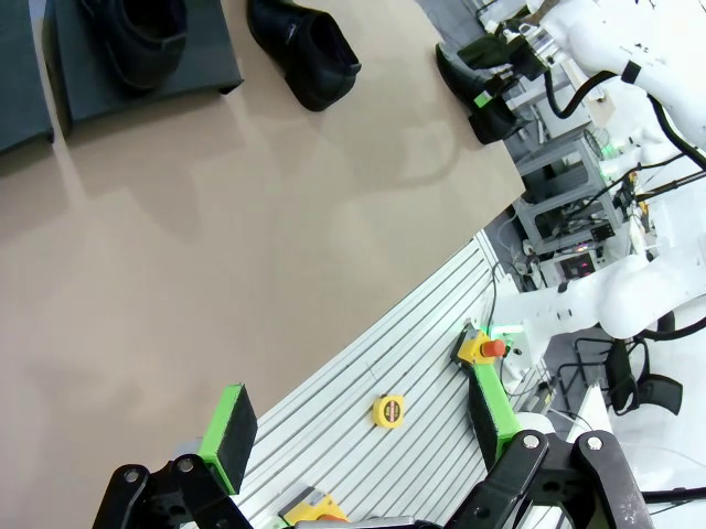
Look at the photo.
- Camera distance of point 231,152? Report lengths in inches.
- The range from the camera to point 231,152 is 18.9 inches.
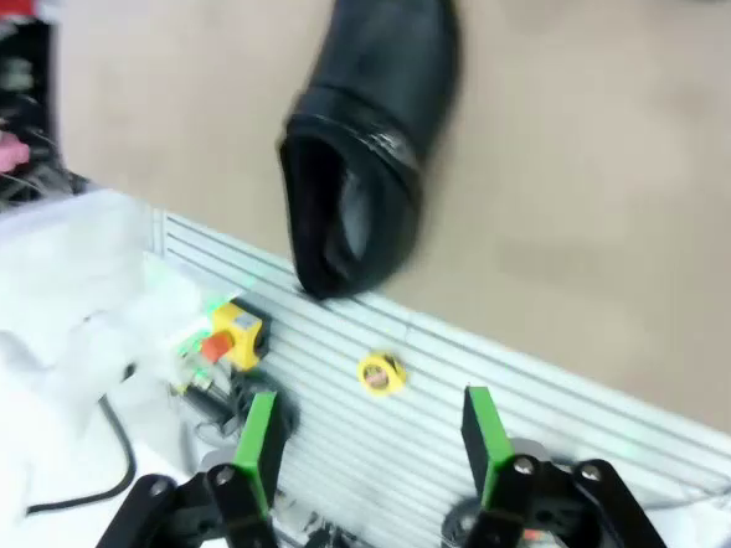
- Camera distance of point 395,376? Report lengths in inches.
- The range from the camera to point 395,376 is 22.1 inches.
